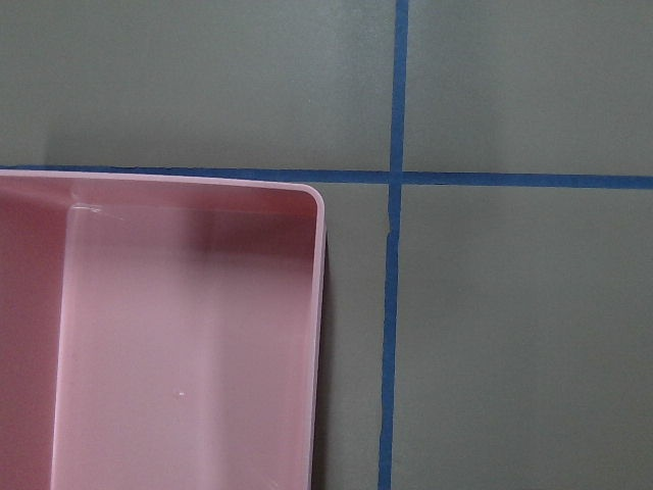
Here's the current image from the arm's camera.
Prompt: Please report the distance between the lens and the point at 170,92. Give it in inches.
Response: 15.8 in

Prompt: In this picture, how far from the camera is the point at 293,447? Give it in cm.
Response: 38.5 cm

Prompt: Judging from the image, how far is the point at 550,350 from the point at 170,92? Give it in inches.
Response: 14.8 in

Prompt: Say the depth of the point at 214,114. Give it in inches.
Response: 15.7 in

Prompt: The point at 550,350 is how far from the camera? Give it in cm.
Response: 36.9 cm

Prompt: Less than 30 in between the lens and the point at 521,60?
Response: yes

